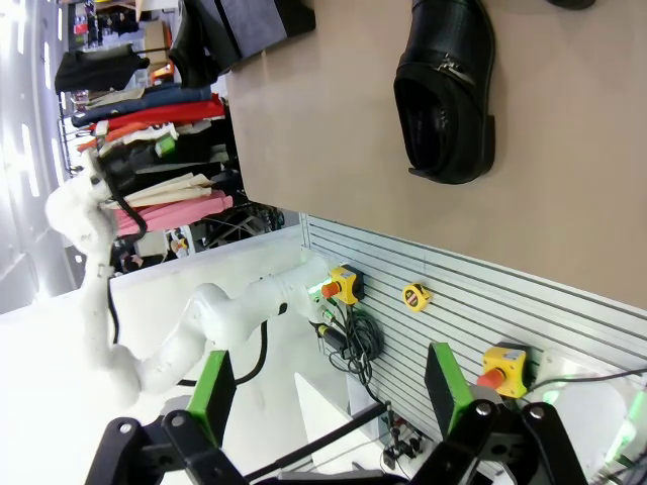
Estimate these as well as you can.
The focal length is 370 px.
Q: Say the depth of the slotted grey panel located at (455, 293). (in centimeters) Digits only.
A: 68.1
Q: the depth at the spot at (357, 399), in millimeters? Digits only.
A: 1165
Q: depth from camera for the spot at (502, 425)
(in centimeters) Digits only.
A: 9.0
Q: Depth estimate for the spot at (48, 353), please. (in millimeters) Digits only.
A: 1512
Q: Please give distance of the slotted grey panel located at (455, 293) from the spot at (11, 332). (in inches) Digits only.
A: 82.1
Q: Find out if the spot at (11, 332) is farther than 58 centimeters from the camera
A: yes
